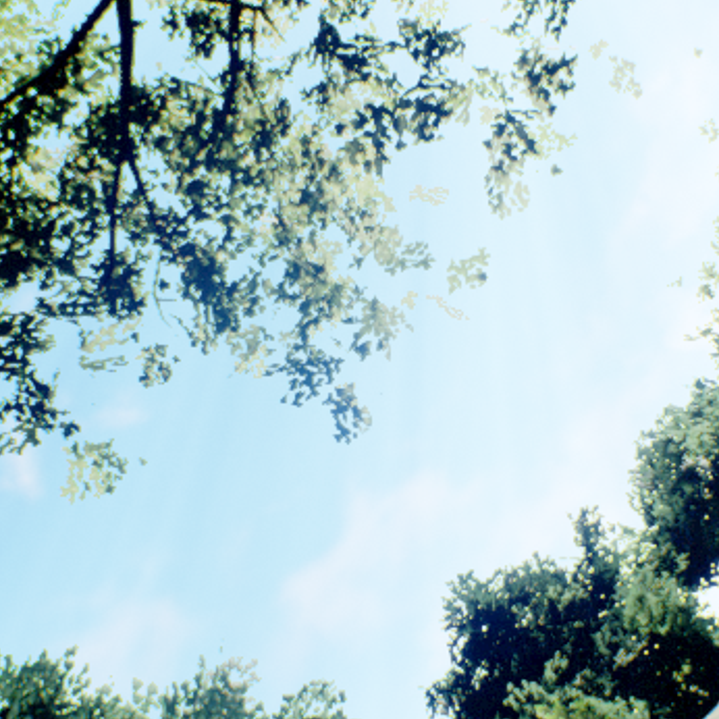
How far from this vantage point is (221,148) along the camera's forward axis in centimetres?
1044

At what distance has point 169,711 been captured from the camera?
106 feet

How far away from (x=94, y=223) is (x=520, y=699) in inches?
1898

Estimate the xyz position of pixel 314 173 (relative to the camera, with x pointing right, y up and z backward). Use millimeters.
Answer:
(-820, 3752, -13927)

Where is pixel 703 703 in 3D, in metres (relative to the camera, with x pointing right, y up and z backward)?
(24.60, -24.54, -43.97)

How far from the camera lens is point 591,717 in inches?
1413

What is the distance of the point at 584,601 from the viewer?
54.1 m

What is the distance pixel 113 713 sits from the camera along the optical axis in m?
32.5

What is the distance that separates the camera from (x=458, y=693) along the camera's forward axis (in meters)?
50.7

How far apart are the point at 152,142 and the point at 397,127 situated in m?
5.27

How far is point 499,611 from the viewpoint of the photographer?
5196 centimetres

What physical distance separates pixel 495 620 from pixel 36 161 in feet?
167

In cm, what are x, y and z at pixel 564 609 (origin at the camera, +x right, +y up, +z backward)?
(1630, -1980, -5008)

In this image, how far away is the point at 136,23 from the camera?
1065cm

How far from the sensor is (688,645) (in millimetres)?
45574
